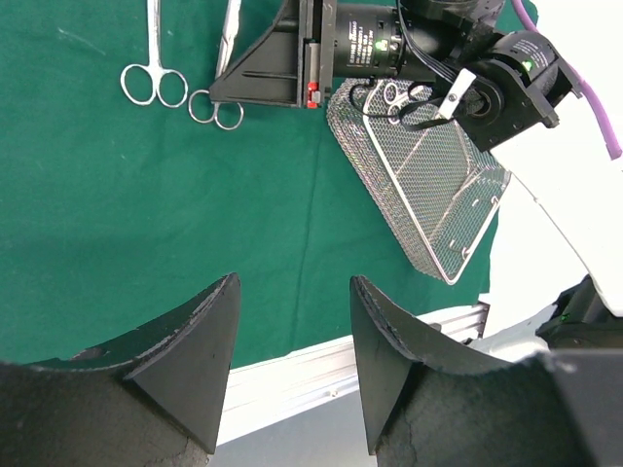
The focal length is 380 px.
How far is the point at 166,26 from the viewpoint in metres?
0.31

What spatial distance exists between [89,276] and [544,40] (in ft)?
1.32

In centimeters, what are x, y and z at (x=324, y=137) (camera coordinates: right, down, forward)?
(1.8, -11.7, 44.5)

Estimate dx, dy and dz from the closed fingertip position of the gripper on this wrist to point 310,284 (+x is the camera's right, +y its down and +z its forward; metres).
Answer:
(0.006, 0.041, 0.331)

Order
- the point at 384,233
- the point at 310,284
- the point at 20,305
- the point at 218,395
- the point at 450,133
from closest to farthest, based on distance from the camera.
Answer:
the point at 218,395 < the point at 20,305 < the point at 310,284 < the point at 384,233 < the point at 450,133

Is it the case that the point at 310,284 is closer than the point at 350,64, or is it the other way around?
the point at 350,64

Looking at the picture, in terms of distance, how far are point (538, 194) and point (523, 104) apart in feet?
0.25

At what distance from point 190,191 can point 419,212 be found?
374 millimetres

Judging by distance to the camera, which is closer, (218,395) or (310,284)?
(218,395)

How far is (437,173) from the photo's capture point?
612 mm

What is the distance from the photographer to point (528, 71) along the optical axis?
263mm

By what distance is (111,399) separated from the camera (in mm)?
53

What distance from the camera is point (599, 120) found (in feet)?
0.93

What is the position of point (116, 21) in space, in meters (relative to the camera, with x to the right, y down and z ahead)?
(-0.147, -0.165, 0.288)

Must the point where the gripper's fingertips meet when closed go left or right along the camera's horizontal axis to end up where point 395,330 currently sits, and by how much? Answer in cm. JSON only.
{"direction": "right", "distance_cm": 2.5}

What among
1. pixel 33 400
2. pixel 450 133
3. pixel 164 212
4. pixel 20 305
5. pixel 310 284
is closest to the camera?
pixel 33 400

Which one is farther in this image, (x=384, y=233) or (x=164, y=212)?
(x=384, y=233)

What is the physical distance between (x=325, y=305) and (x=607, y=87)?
674 mm

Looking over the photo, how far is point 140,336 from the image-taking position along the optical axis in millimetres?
85

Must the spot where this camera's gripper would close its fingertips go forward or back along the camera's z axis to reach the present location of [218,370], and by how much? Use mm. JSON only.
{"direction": "back", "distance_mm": 36}

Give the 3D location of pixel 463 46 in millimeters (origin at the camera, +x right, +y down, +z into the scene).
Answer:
(114, -142, 280)

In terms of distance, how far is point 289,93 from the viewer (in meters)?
0.32

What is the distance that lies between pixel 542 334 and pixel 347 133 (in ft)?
0.96

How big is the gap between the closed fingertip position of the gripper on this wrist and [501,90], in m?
0.22

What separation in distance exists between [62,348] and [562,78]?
444mm

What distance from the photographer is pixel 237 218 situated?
394 mm

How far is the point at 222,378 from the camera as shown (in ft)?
0.39
